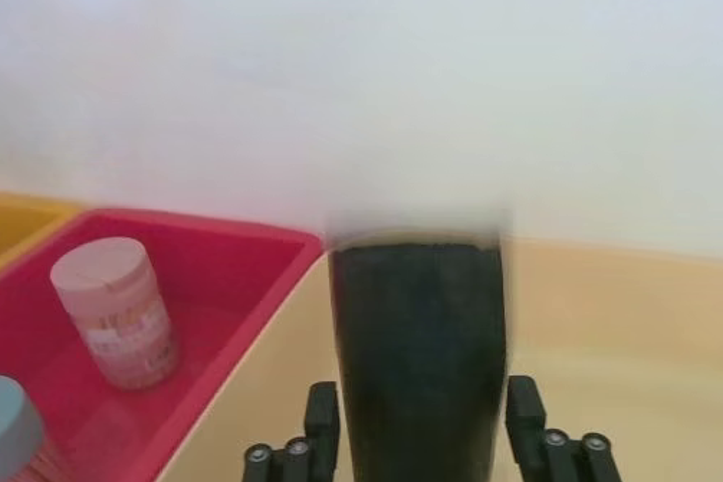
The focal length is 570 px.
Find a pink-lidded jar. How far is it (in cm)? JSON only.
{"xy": [105, 284], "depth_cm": 29.6}
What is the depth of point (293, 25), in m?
0.290
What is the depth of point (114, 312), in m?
0.305
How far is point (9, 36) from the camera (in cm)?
34.7
